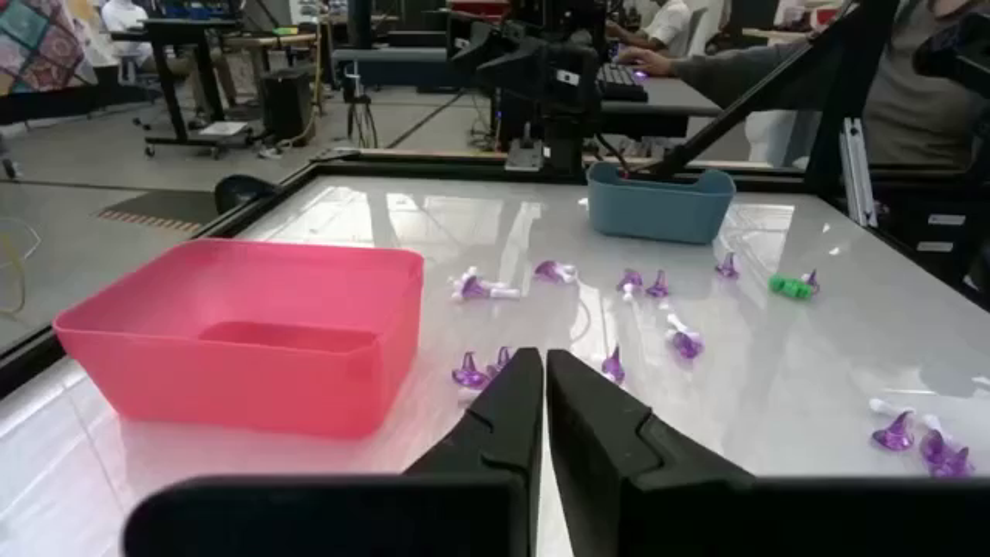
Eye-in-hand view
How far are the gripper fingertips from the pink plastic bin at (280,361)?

189mm

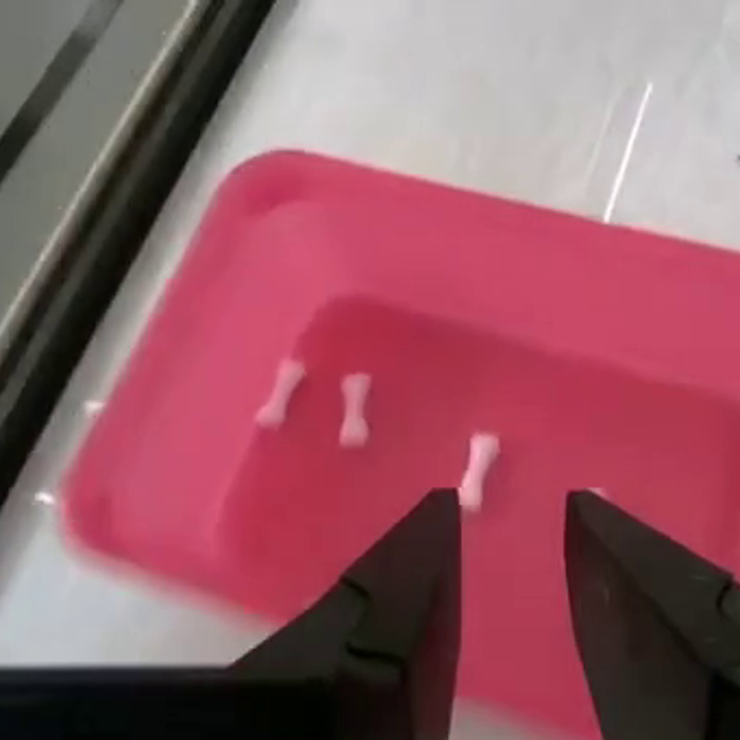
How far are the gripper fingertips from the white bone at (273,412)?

151mm

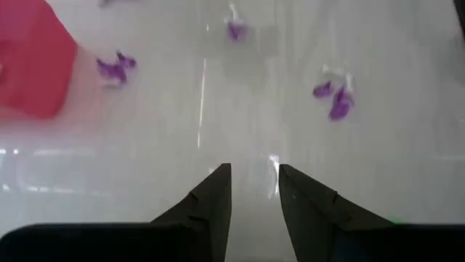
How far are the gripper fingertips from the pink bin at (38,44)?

260mm

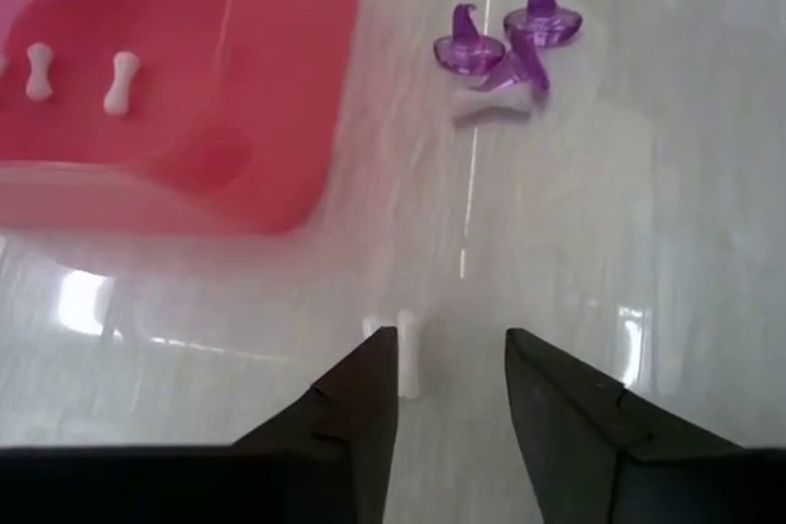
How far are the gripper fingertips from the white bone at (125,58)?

172mm

